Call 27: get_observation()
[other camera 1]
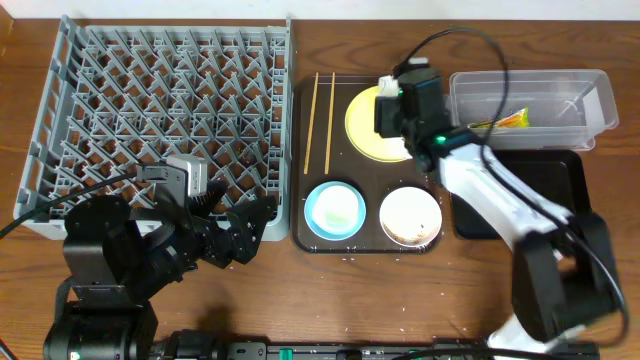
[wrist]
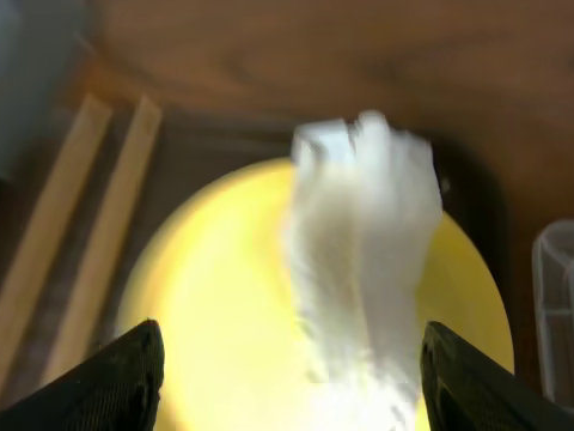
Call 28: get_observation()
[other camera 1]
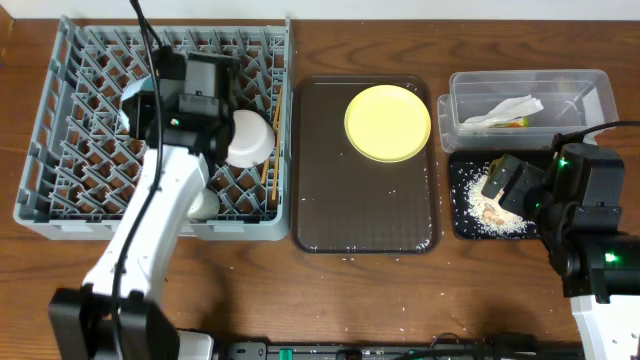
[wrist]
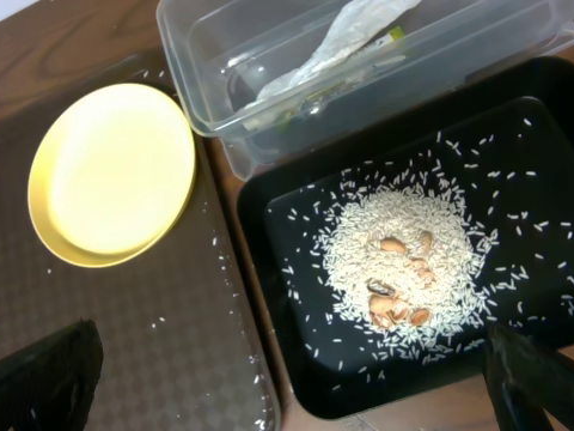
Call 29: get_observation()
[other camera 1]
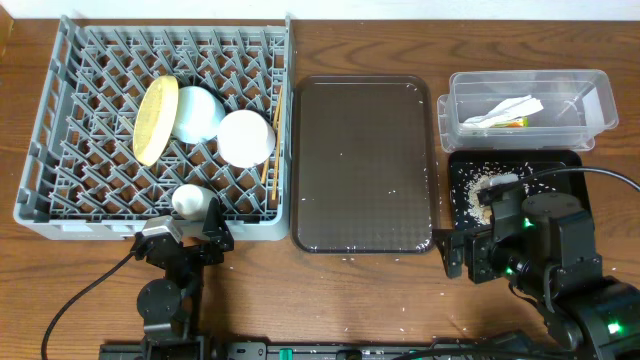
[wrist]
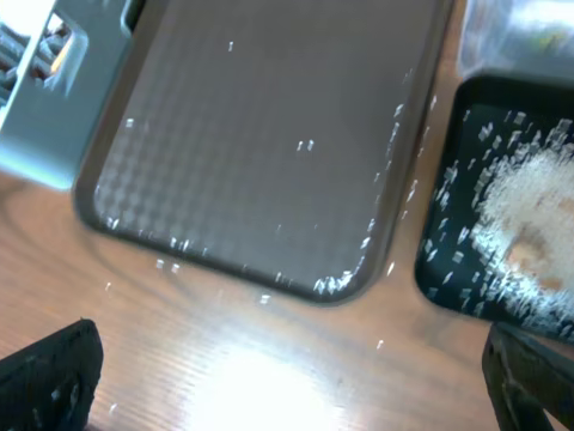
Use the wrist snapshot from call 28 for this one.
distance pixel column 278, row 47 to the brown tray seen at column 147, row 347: 30.3 cm
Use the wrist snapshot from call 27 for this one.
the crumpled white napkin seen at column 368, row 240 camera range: 18.7 cm
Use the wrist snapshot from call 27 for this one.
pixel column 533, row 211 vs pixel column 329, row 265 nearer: Pixel column 329, row 265
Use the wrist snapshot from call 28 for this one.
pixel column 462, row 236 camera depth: 29.8 cm
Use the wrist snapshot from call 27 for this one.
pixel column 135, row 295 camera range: 20.0 cm
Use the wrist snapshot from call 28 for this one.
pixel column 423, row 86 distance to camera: 31.7 cm
